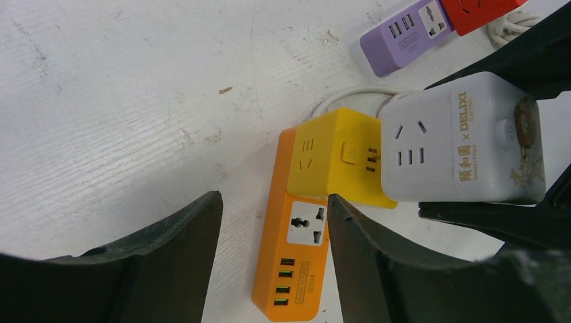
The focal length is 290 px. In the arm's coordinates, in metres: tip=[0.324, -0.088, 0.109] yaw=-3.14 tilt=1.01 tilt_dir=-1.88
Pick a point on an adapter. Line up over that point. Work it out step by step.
Adapter: at (462, 151)
Going straight down, the gripper lands at: (225, 191)
Gap right in the picture ~ 0.062 m
Gap up in the picture ~ 0.022 m
Picture right, in the arm's axes = (cos(yaw), sin(yaw)) = (cos(-3.14), sin(-3.14)) = (-1.000, -0.002)
Picture up, in the arm's axes = (-sin(yaw), cos(yaw)) = (0.002, -1.000)
Move = gap right * picture right + gap up * picture up = 0.062 * (-1.000, -0.002) + 0.022 * (0.002, -1.000) = (-0.062, -0.022) m
New position = tip + move = (0.324, -0.088) + (-0.062, -0.022) = (0.262, -0.110) m
Distance to move = sqrt((-0.062)**2 + (-0.022)**2) = 0.066 m
Lined up already (within 0.02 m)? 0.066 >= 0.02, so no
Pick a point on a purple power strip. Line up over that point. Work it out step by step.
Purple power strip: at (411, 33)
Going straight down, the gripper lands at: (225, 191)
Gap right in the picture ~ 0.181 m
Gap up in the picture ~ 0.162 m
Picture right, in the arm's axes = (cos(yaw), sin(yaw)) = (cos(-3.14), sin(-3.14)) = (-1.000, -0.002)
Picture up, in the arm's axes = (-sin(yaw), cos(yaw)) = (0.002, -1.000)
Move = gap right * picture right + gap up * picture up = 0.181 * (-1.000, -0.002) + 0.162 * (0.002, -1.000) = (-0.181, -0.162) m
New position = tip + move = (0.324, -0.088) + (-0.181, -0.162) = (0.143, -0.250) m
Distance to move = sqrt((-0.181)**2 + (-0.162)**2) = 0.243 m
Lined up already (within 0.02 m)? 0.243 >= 0.02, so no
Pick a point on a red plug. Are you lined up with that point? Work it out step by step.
Red plug: at (471, 13)
Going straight down, the gripper lands at: (225, 191)
Gap right in the picture ~ 0.241 m
Gap up in the picture ~ 0.186 m
Picture right, in the arm's axes = (cos(yaw), sin(yaw)) = (cos(-3.14), sin(-3.14)) = (-1.000, -0.002)
Picture up, in the arm's axes = (-sin(yaw), cos(yaw)) = (0.002, -1.000)
Move = gap right * picture right + gap up * picture up = 0.241 * (-1.000, -0.002) + 0.186 * (0.002, -1.000) = (-0.241, -0.186) m
New position = tip + move = (0.324, -0.088) + (-0.241, -0.186) = (0.083, -0.274) m
Distance to move = sqrt((-0.241)**2 + (-0.186)**2) = 0.304 m
Lined up (within 0.02 m)? 0.304 >= 0.02, so no
